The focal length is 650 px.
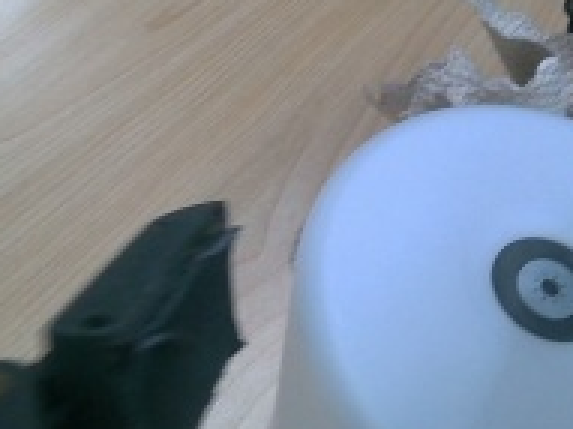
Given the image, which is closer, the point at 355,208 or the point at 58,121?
the point at 355,208

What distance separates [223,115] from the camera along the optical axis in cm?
27.8

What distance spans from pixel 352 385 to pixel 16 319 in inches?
6.34

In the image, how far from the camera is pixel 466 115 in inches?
4.69

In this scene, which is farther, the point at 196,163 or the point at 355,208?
the point at 196,163

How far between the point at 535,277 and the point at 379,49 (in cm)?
22.7

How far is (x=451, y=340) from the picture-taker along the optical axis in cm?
9.4

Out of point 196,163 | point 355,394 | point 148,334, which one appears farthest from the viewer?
point 196,163

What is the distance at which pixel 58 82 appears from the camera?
11.07 inches

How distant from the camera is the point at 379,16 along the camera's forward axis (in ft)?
1.06

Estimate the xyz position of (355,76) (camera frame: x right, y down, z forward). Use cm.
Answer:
(3.2, -6.3, 29.8)

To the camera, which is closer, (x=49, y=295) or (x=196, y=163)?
(x=49, y=295)

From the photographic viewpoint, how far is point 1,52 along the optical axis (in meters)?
0.29

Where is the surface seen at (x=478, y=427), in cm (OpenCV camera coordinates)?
(2.6, 2.9, 8.7)

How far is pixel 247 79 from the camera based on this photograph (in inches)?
11.44

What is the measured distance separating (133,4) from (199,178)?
4.19 inches

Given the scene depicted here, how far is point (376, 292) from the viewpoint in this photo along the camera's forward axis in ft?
0.32

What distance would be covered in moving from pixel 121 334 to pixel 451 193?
0.204ft

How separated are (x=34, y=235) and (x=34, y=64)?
0.09 metres

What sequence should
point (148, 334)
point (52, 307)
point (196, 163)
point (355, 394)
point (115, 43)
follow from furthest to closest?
point (115, 43) > point (196, 163) > point (52, 307) > point (355, 394) > point (148, 334)

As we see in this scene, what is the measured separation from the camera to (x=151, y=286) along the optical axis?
7.6 centimetres

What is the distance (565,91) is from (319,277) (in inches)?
4.14

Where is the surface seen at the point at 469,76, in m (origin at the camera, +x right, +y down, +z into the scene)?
(0.046, -0.034, 0.157)
